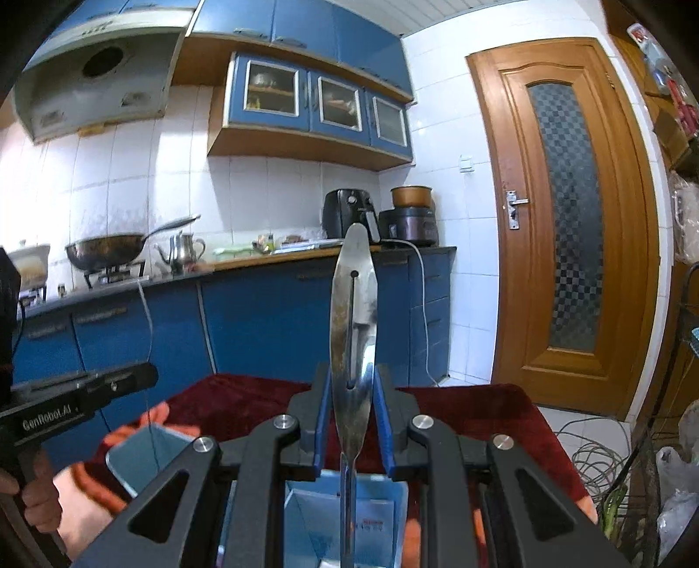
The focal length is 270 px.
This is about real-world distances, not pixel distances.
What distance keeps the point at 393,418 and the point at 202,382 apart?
0.46m

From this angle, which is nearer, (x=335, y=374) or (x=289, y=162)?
(x=335, y=374)

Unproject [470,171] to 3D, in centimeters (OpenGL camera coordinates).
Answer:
(63.2, 69.5, -118.3)

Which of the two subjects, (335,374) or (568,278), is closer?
(335,374)

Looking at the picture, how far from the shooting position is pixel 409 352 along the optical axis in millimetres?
1229

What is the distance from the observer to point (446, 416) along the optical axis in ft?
1.02

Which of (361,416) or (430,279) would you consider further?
(430,279)

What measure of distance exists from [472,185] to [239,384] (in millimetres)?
1369

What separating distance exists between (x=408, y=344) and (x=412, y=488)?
1.04m

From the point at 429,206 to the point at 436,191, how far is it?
152 mm

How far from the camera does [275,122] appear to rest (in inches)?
33.55

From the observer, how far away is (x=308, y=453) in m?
0.07

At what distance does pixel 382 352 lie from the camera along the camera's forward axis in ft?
3.63

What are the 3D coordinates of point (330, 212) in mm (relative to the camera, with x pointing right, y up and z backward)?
(-90, 423, -1192)

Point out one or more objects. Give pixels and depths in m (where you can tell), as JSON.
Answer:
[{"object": "organizer", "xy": [306, 507], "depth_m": 0.125}, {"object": "slotted metal utensil", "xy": [353, 306], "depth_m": 0.115}, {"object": "floor", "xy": [599, 459]}]

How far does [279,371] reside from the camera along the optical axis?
79.3 centimetres

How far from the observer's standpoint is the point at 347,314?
114 mm

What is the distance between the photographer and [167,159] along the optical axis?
0.85 metres
